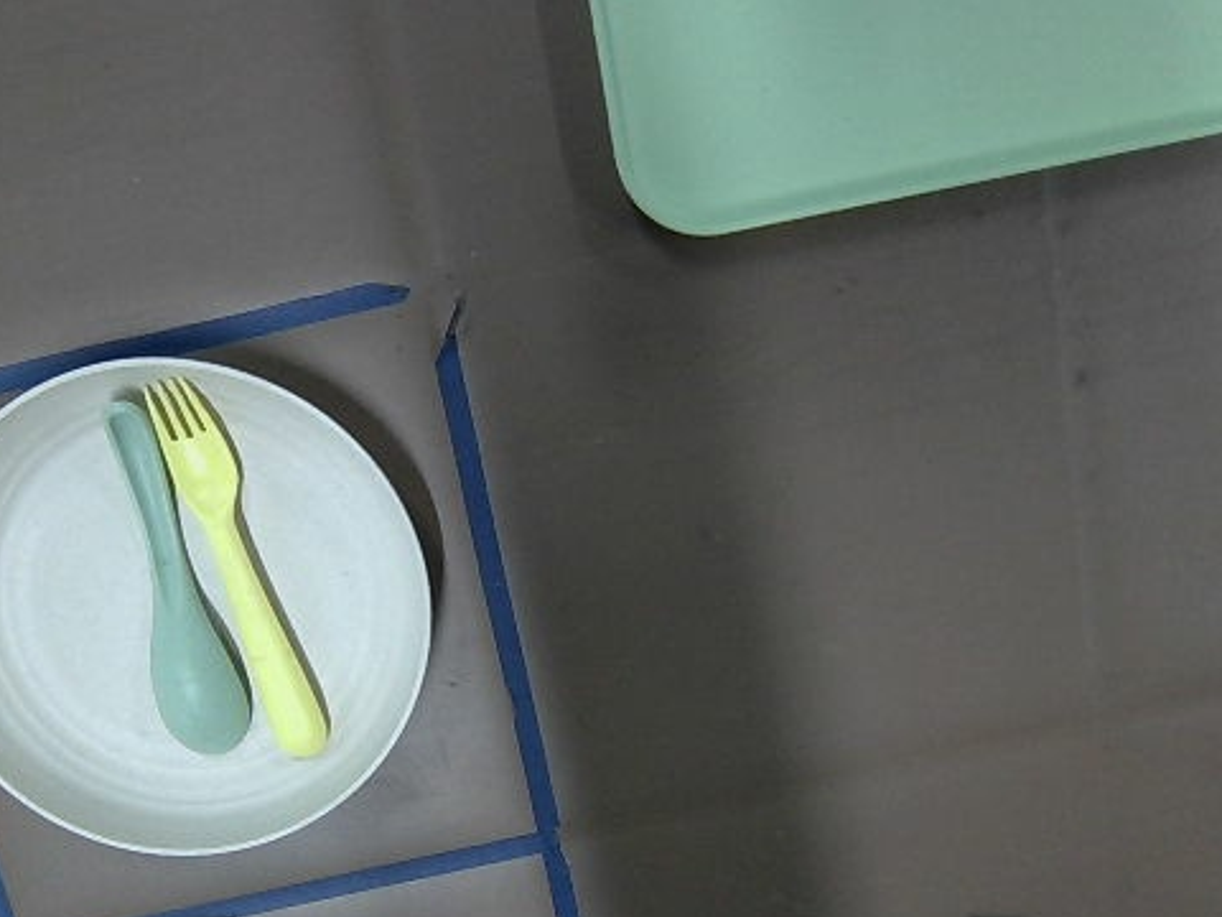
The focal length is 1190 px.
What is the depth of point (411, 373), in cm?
47.6
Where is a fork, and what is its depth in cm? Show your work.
Pixel: (197, 449)
Endpoints: (170, 380), (313, 751)
Apparent size = √((313 − 170)² + (751 − 380)²) = 398 px
True size ≈ 16.2 cm
Depth = focal length × true size ÷ apparent size = 1190 × 16.2 ÷ 398 = 48.4 cm
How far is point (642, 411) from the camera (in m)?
0.480
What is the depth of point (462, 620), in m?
0.501
